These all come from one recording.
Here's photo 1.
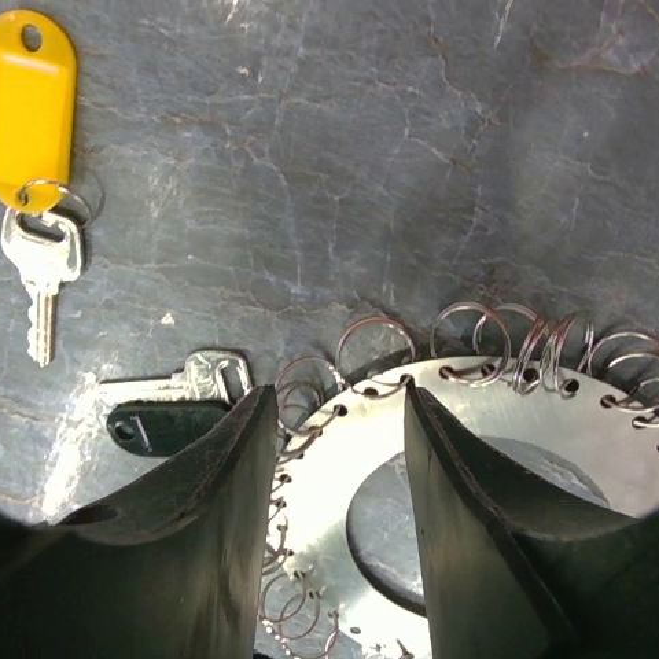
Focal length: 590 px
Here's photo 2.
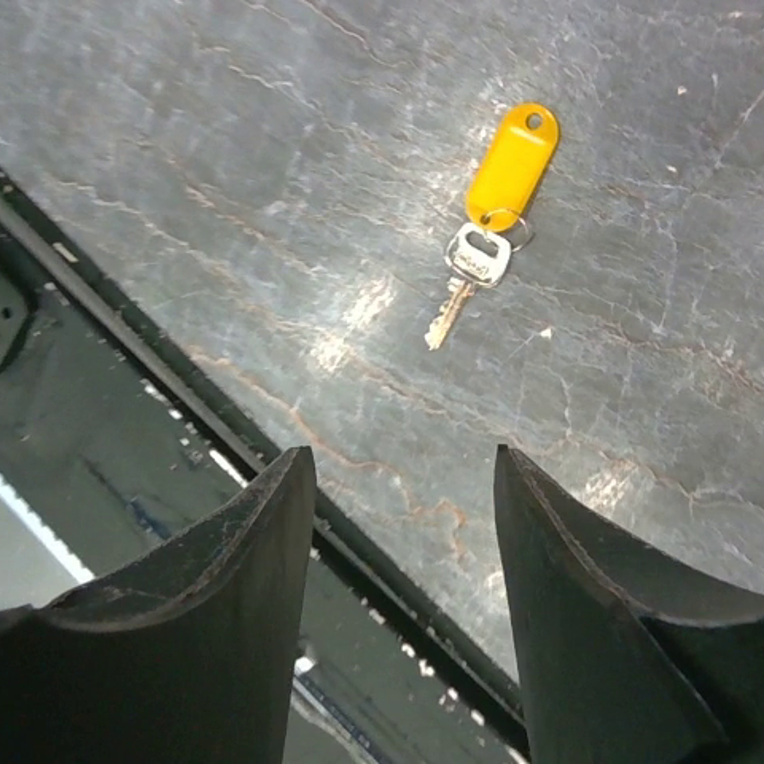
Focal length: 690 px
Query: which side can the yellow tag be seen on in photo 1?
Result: left
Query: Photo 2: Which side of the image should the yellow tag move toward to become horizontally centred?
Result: left
